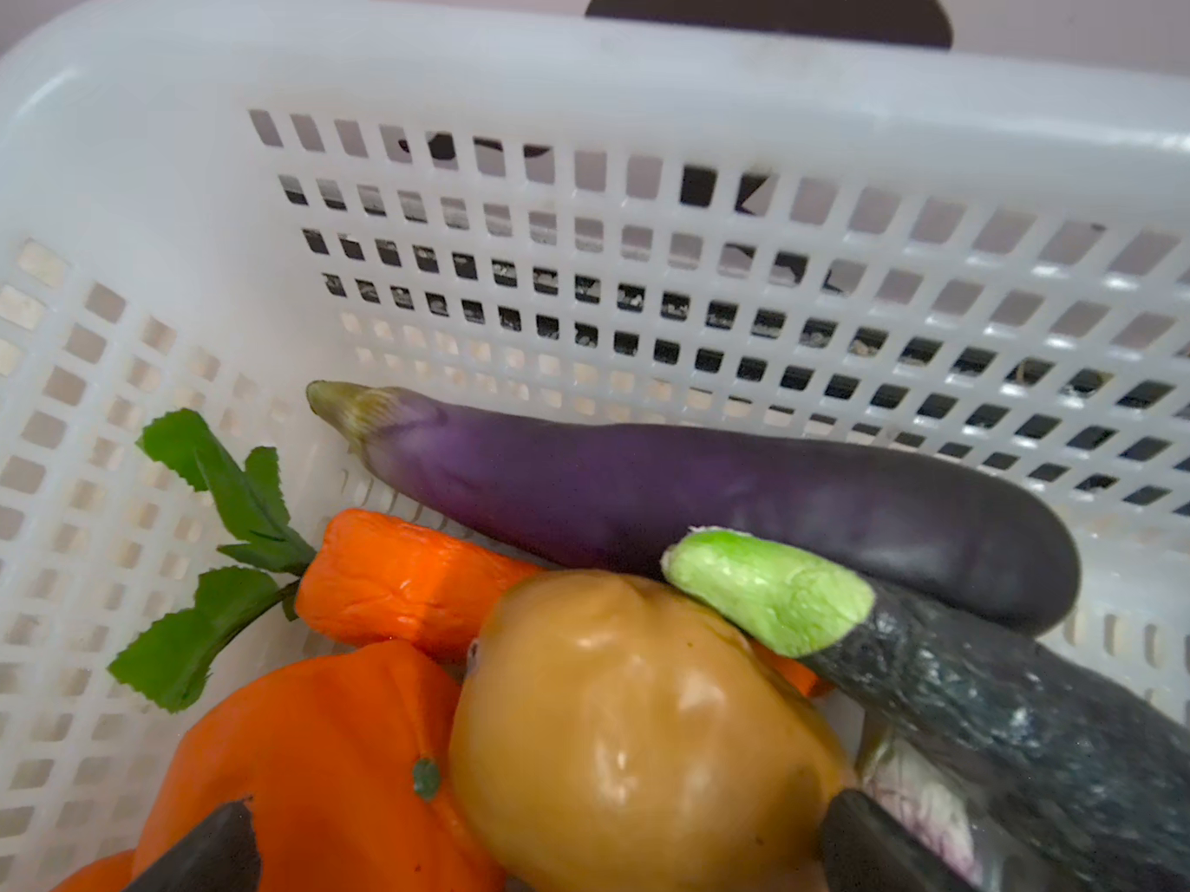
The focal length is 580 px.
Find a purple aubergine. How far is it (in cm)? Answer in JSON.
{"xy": [589, 496], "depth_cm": 14.2}
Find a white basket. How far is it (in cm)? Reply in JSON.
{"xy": [1092, 257], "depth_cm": 10.1}
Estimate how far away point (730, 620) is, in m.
0.112
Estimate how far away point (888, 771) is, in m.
0.115
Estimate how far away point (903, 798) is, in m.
0.114
